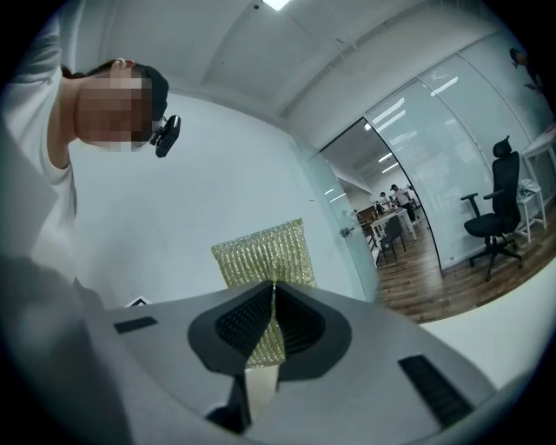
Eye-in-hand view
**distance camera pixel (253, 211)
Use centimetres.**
76.2 centimetres

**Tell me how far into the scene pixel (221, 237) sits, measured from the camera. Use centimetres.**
58.4 centimetres

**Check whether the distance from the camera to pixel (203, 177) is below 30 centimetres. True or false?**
False

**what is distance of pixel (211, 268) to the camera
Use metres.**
0.499 metres

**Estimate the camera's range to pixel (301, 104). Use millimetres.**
2043 millimetres

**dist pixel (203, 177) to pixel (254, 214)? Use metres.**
0.353 metres

